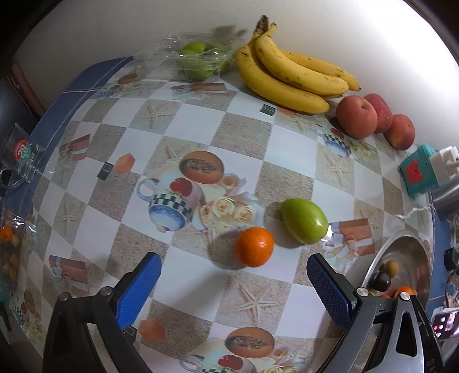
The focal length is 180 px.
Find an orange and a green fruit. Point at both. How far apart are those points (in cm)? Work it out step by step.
Orange: at (254, 246), depth ≈ 14.2 cm
Green fruit: at (305, 220), depth ≈ 15.0 cm
Offset across the image ≈ 5.2 cm
Depth offset = 15.0 − 14.2 = 0.8 cm
Distance = √(offset across the image² + depth offset²) = √(5.2² + 0.8²) = 5.3 cm
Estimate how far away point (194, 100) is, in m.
0.228
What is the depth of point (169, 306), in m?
0.149
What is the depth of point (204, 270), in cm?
16.4
